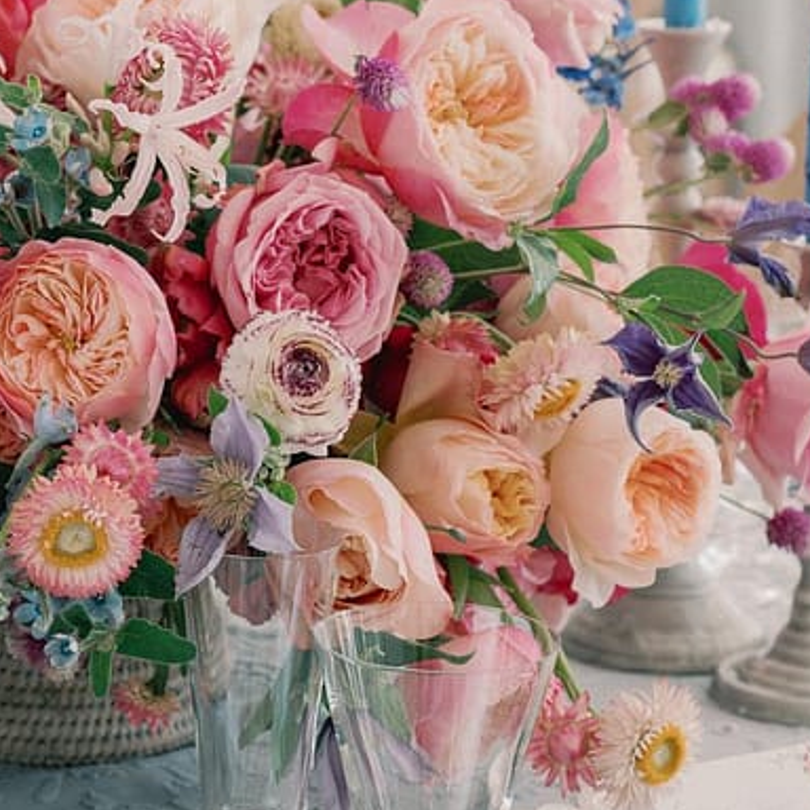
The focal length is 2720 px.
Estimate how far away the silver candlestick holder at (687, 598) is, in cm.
132.1
